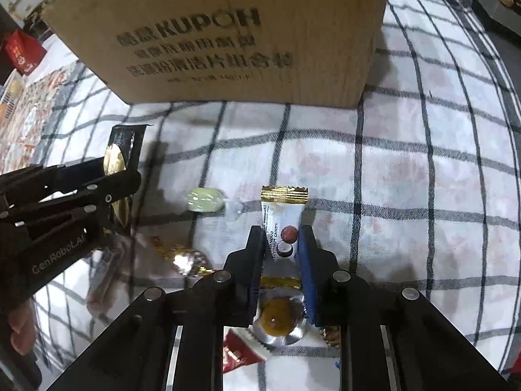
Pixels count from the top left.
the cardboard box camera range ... 9.2 centimeters
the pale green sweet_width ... 1.7 centimeters
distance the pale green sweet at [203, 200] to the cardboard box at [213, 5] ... 12.6 centimeters
